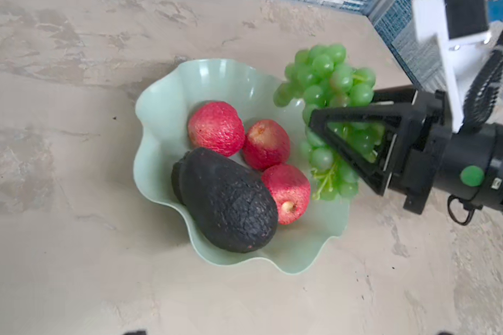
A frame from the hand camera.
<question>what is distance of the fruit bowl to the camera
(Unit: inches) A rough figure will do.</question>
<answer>16 inches or so.</answer>
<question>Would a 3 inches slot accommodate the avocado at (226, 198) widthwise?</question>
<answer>Yes.</answer>
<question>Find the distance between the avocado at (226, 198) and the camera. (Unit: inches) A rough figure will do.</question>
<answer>Looks like 11 inches.</answer>
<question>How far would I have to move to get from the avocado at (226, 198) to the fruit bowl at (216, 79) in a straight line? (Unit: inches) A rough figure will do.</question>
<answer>Somewhere around 7 inches.</answer>
